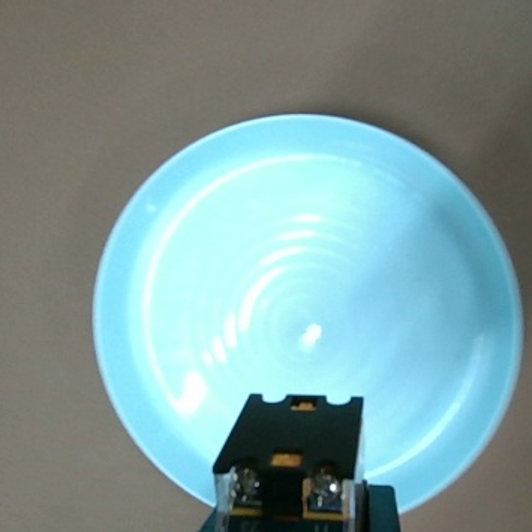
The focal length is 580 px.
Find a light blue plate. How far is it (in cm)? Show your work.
Pixel: (303, 255)
Opposite edges: (94, 304), (520, 318)
Size in pixels = √((520 − 94)² + (318 − 304)²) = 426 px
Physical size ≈ 18.4 cm
Depth = focal length × physical size ÷ size in pixels = 580 × 18.4 ÷ 426 = 25.1 cm
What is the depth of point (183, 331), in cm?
26.5
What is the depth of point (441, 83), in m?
0.242
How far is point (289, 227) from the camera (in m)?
0.252
